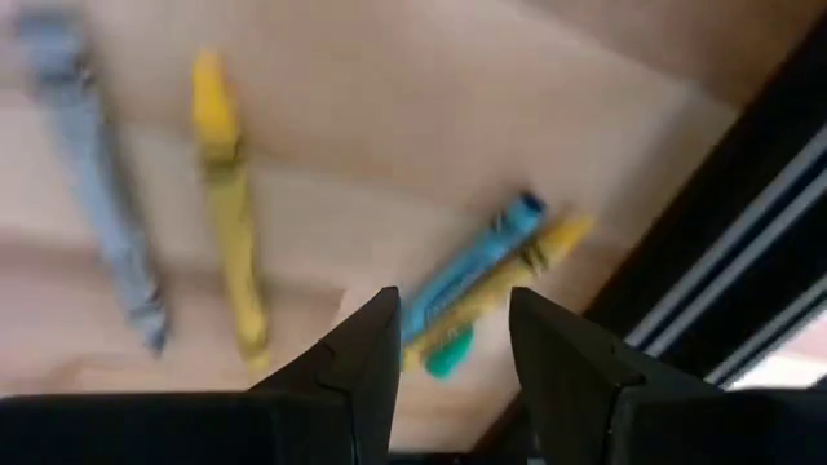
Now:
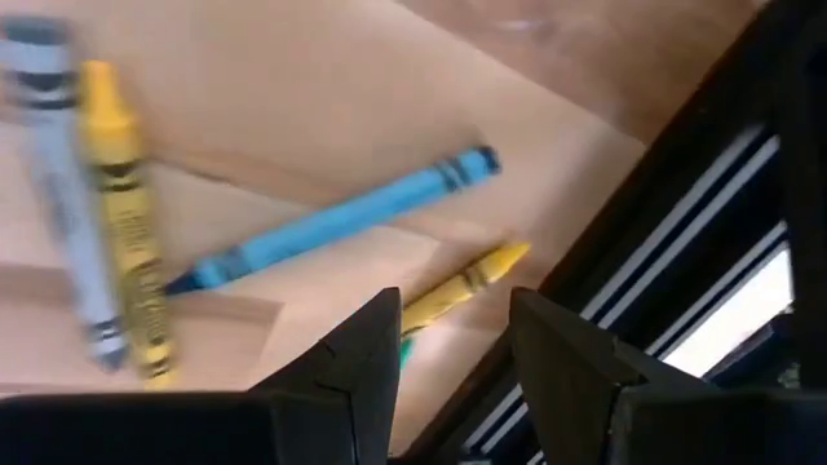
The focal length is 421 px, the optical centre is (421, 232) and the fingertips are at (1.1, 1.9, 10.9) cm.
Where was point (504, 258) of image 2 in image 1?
[564, 237]
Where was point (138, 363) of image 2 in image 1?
[241, 344]
